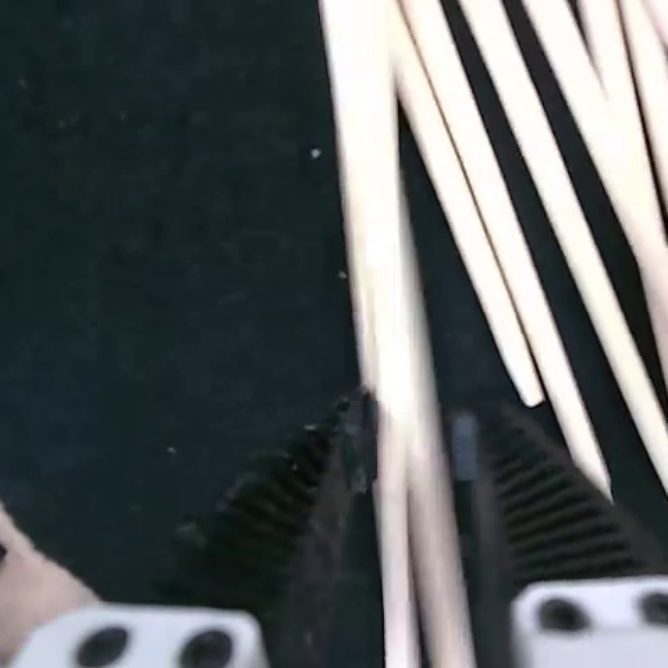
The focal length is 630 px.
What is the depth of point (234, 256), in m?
0.115
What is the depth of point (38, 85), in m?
0.101
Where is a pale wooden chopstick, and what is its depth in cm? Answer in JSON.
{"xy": [415, 93], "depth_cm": 10.9}
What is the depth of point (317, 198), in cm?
11.3
